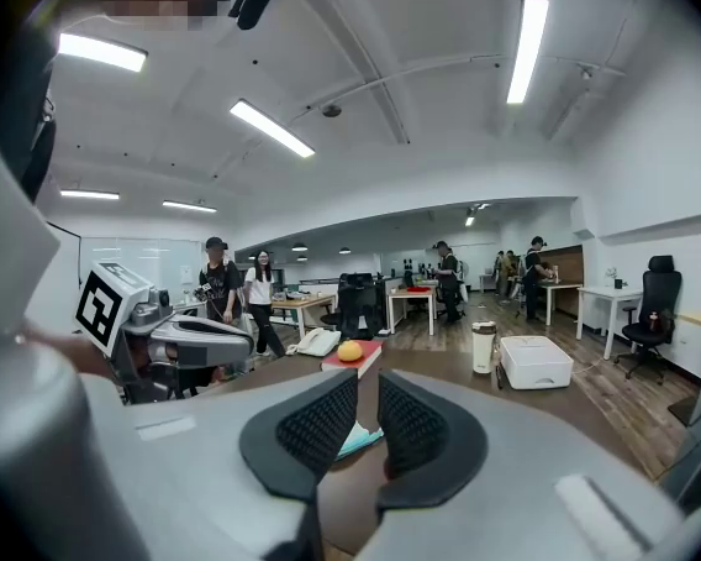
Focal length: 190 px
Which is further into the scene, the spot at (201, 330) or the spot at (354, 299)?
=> the spot at (354, 299)
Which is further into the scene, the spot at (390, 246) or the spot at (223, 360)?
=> the spot at (390, 246)
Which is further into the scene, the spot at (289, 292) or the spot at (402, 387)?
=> the spot at (289, 292)
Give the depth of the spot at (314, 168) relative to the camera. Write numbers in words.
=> three hundred fifty-three centimetres
